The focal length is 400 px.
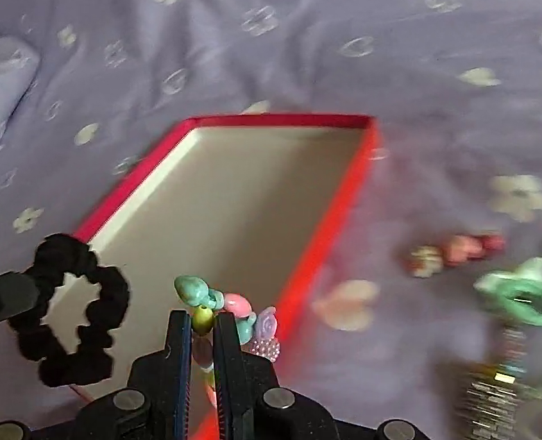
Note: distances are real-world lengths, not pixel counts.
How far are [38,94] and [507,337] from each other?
0.759 m

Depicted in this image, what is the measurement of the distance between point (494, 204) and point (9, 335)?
39.6 centimetres

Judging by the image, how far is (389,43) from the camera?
0.395 metres

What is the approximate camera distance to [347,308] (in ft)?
0.745

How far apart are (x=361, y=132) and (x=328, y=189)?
64mm

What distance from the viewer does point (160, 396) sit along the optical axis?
76 mm

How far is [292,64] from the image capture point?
44.0cm

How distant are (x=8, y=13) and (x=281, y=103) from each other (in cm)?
61.8

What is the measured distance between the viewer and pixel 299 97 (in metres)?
0.410

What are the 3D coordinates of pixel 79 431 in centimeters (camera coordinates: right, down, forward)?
(-3.2, 3.8, 5.7)

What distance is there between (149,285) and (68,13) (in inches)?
21.37

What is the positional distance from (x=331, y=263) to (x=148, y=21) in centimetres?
45.4

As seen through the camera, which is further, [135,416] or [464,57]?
[464,57]

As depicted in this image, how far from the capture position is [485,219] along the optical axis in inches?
9.34

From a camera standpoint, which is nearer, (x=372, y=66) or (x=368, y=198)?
(x=368, y=198)

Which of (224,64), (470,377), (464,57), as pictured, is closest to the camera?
(470,377)

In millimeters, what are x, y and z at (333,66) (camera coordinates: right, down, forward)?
(74, -167, 409)

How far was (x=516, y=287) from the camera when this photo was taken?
0.183 metres

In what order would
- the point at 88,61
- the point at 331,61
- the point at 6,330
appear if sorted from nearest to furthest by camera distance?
the point at 6,330
the point at 331,61
the point at 88,61

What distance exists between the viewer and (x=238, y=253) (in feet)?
0.947

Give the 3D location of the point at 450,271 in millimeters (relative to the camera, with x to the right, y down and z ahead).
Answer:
(111, 31, 223)

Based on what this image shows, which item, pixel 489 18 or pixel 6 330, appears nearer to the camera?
pixel 6 330

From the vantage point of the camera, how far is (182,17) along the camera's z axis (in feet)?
1.608
